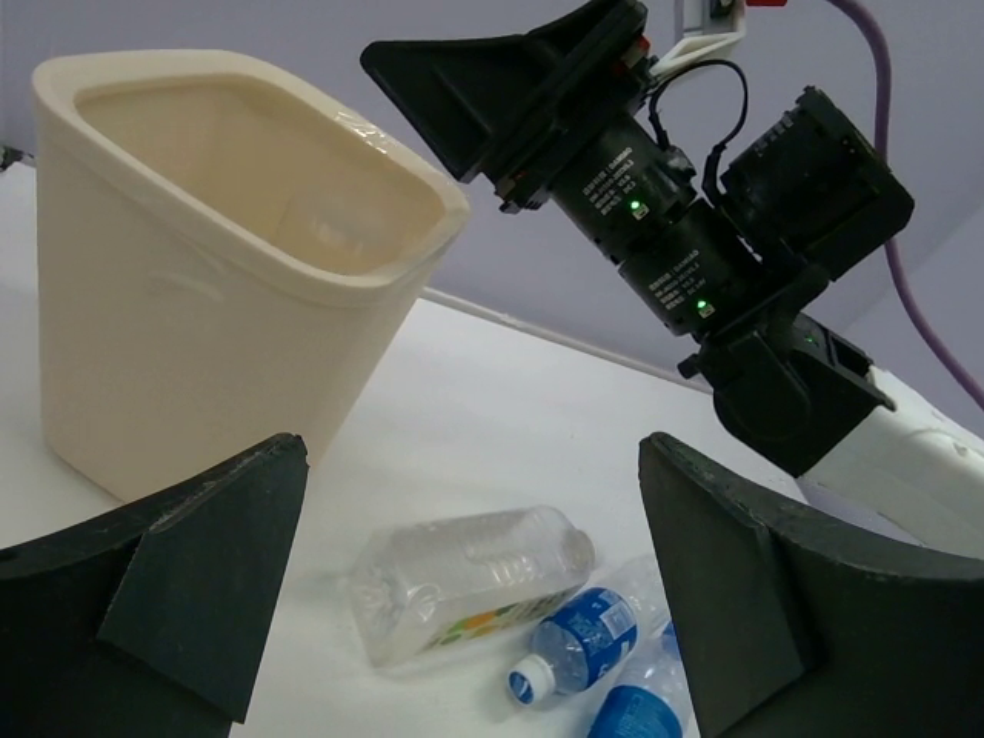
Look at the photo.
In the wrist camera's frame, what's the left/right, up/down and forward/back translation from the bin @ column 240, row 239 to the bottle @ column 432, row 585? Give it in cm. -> 6.9 cm to the right, 20.3 cm down, 15.0 cm forward
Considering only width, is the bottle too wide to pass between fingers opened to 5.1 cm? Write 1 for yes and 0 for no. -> 1
